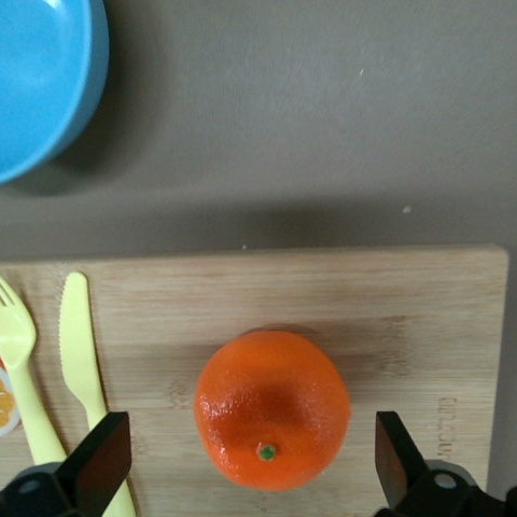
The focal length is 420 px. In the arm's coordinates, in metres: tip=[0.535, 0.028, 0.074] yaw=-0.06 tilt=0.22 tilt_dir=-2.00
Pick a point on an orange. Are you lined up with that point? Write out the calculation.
Orange: pixel (271, 409)
Going straight down, the gripper lands at: (260, 392)
Gap right in the image ≈ 0.005 m
Gap up in the image ≈ -0.007 m
Image right, in the arm's axes = (cos(yaw), sin(yaw)) = (cos(-0.06), sin(-0.06)) = (0.998, -0.060)
Image up, in the arm's axes = (-sin(yaw), cos(yaw)) = (0.060, 0.998)
Move = gap right * image right + gap up * image up = 0.005 * (0.998, -0.060) + (-0.007) * (0.060, 0.998) = (0.005, -0.007) m
New position = tip + move = (0.535, 0.028) + (0.005, -0.007) = (0.540, 0.021) m
Length of the move = sqrt(0.005^2 + (-0.007)^2) = 0.009 m
Lined up (within 0.02 m)? 0.009 < 0.02, so yes
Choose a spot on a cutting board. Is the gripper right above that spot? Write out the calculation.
Cutting board: pixel (407, 313)
Going straight down, the gripper lands at: (260, 392)
Gap right in the image ≈ 0.073 m
Gap up in the image ≈ 0.015 m
Image right, in the arm's axes = (cos(yaw), sin(yaw)) = (cos(-0.06), sin(-0.06)) = (0.998, -0.060)
Image up, in the arm's axes = (-sin(yaw), cos(yaw)) = (0.060, 0.998)
Move = gap right * image right + gap up * image up = 0.073 * (0.998, -0.060) + 0.015 * (0.060, 0.998) = (0.074, 0.011) m
New position = tip + move = (0.535, 0.028) + (0.074, 0.011) = (0.609, 0.039) m
Length of the move = sqrt(0.074^2 + 0.011^2) = 0.075 m
Lined up (within 0.02 m)? 0.075 >= 0.02, so no
